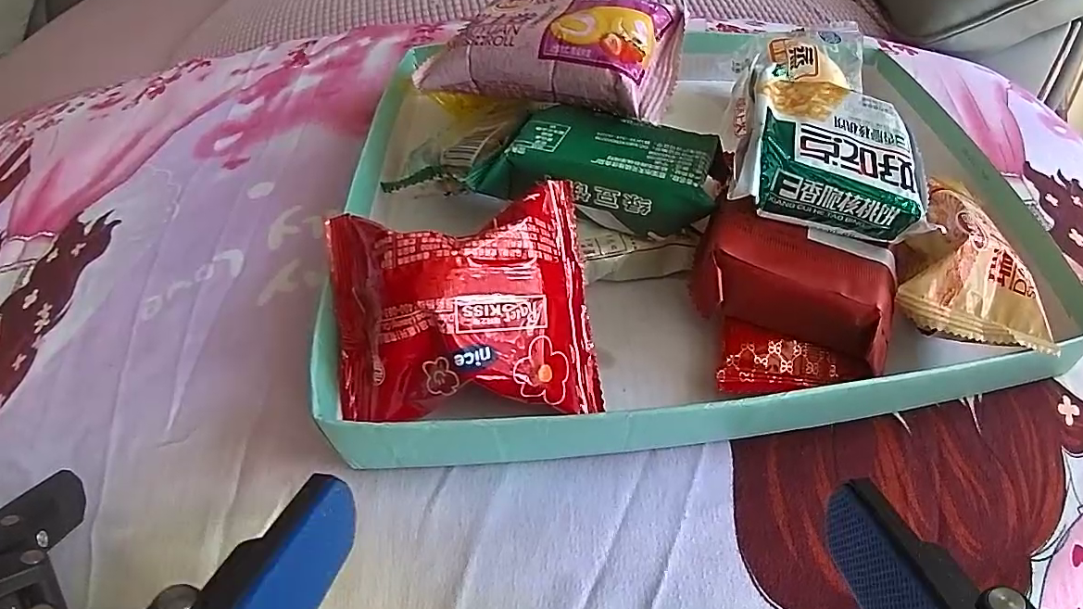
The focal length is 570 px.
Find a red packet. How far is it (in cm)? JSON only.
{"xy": [434, 312], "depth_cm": 14.3}
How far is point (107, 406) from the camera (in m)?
0.167
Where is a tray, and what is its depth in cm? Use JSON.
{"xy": [655, 346], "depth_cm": 18.9}
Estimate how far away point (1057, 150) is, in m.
0.289
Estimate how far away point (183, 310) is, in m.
0.198
